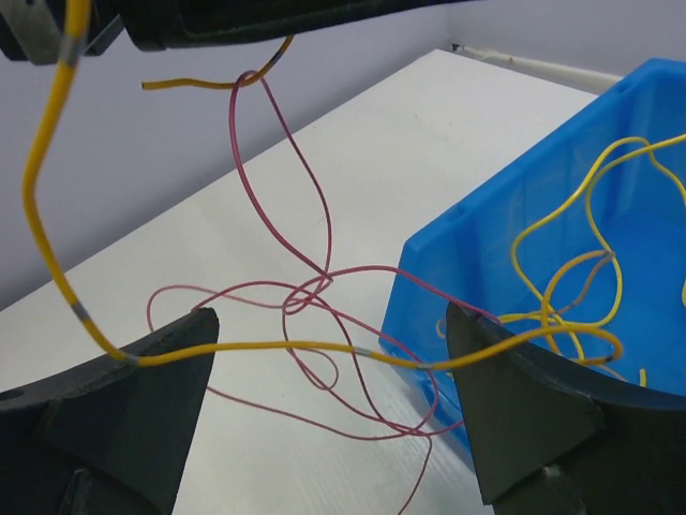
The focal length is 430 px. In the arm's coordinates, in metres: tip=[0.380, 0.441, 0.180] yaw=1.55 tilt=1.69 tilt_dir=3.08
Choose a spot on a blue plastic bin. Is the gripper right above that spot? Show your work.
Blue plastic bin: at (458, 252)
Where the gripper would land: (407, 474)
Error right in the picture ≈ 0.055 m
Error up in the picture ≈ 0.072 m
Picture right, in the arm's axes = (cos(yaw), sin(yaw)) = (cos(1.55), sin(1.55)) = (0.021, 1.000)
Picture up, in the arm's axes = (-sin(yaw), cos(yaw)) = (-1.000, 0.021)
Move = error right × picture right + error up × picture up = 0.055 × (0.021, 1.000) + 0.072 × (-1.000, 0.021) = (-0.071, 0.057) m
Goal = tip + move = (0.380, 0.441) + (-0.071, 0.057) = (0.309, 0.498) m
Distance to move = √((-0.071)² + 0.057²) = 0.091 m
Lined up (within 0.02 m)? 0.091 ≥ 0.02, so no
